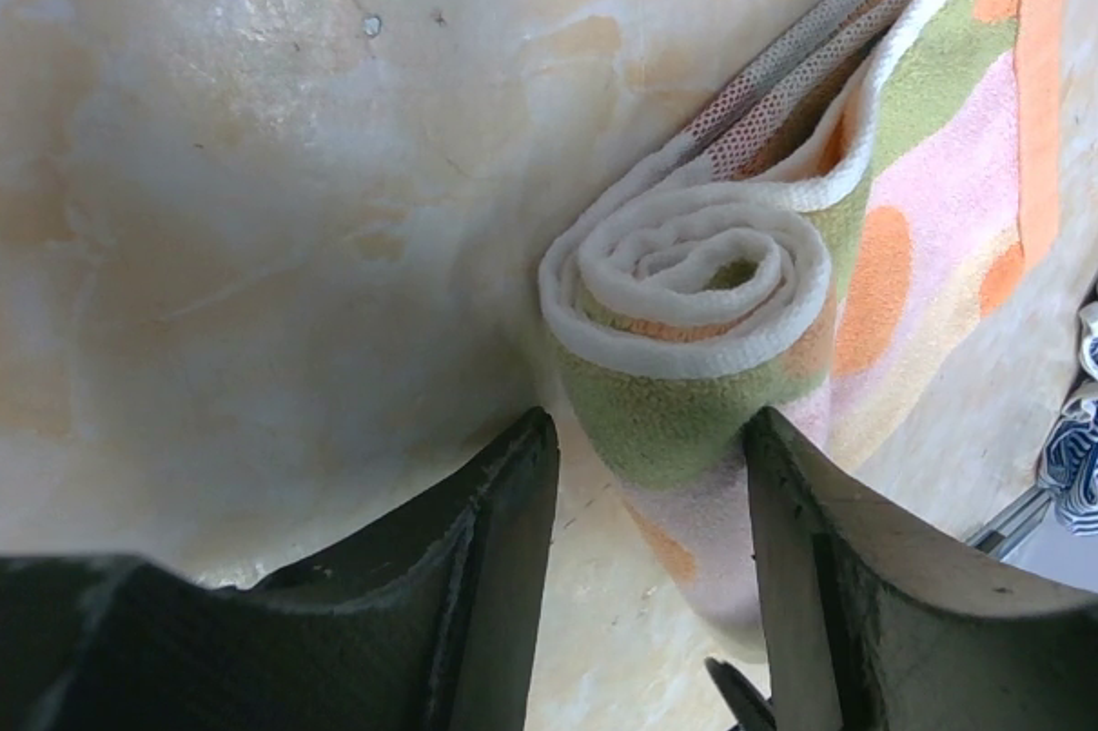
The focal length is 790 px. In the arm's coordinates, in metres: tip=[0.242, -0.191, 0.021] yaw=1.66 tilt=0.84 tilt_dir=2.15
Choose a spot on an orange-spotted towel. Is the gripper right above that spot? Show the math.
Orange-spotted towel: pixel (779, 271)
Spot straight below the gripper: (646, 426)
Error right in the picture ~ 0.010 m
Error up in the picture ~ 0.035 m
Picture right, in the arm's axes = (cos(yaw), sin(yaw)) = (cos(1.66), sin(1.66)) = (-0.089, 0.996)
Picture up, in the arm's axes = (-sin(yaw), cos(yaw)) = (-0.996, -0.089)
Move = error right * picture right + error up * picture up = 0.010 * (-0.089, 0.996) + 0.035 * (-0.996, -0.089) = (-0.036, 0.007) m
Target = tip + move = (0.242, -0.191) + (-0.036, 0.007) = (0.206, -0.184) m
Length of the move = sqrt((-0.036)**2 + 0.007**2) = 0.037 m
Lined up (within 0.02 m)? 0.037 >= 0.02, so no
